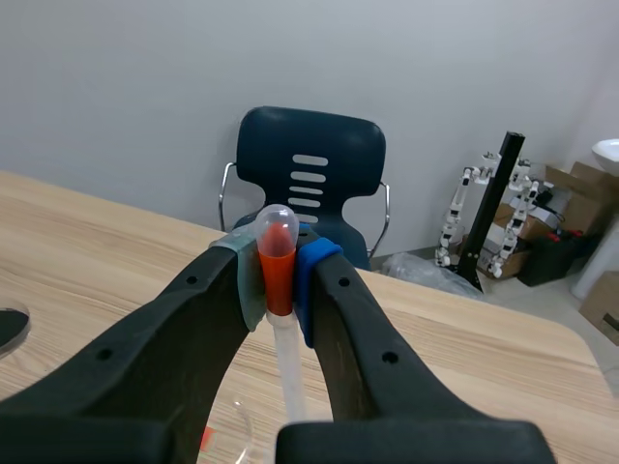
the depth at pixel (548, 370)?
0.46m

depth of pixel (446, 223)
1.75m

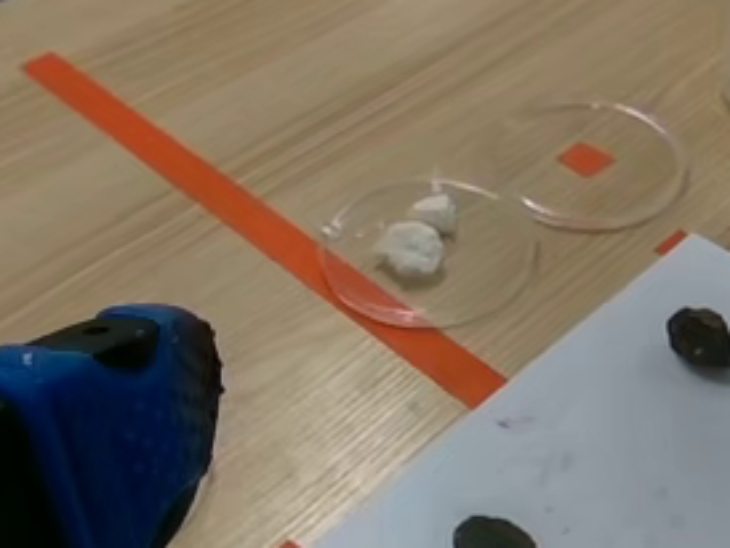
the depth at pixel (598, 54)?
0.55m

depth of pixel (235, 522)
0.36m

